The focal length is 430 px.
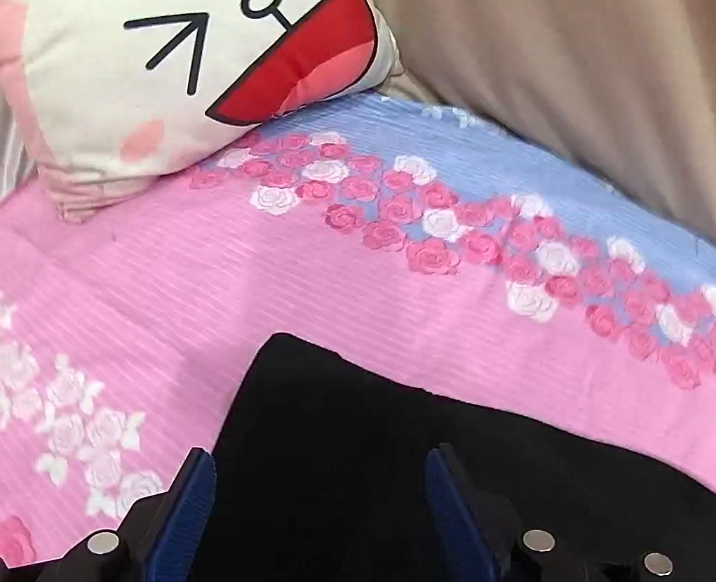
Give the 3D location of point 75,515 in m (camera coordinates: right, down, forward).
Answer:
(-0.131, 0.101, 0.148)

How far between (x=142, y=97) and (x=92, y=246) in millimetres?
119

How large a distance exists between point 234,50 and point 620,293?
1.117 ft

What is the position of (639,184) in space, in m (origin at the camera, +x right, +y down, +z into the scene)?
(0.274, -0.112, 0.347)

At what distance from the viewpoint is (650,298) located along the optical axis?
278 mm

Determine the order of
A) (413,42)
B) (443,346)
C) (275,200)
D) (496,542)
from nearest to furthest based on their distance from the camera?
(496,542) → (443,346) → (275,200) → (413,42)

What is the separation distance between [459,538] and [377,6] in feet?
1.482

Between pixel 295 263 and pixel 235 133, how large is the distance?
163mm

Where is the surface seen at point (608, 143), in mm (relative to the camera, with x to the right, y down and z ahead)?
(233, -143, 337)

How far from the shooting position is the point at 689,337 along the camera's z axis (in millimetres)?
254

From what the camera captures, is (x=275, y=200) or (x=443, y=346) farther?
(x=275, y=200)

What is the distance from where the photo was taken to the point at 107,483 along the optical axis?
162mm

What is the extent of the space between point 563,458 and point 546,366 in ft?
0.242

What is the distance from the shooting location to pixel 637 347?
0.801 feet

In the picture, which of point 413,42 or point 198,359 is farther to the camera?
point 413,42

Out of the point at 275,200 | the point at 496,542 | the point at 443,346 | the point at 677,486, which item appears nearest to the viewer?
the point at 496,542

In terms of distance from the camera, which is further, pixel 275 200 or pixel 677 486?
pixel 275 200

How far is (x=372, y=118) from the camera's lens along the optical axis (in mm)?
420

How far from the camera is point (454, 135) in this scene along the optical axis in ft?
1.318

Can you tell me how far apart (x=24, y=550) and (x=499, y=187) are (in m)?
0.412

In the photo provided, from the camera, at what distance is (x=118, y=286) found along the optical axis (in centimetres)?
25.0

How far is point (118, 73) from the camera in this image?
25.0cm

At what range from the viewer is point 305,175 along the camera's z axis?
0.341 meters
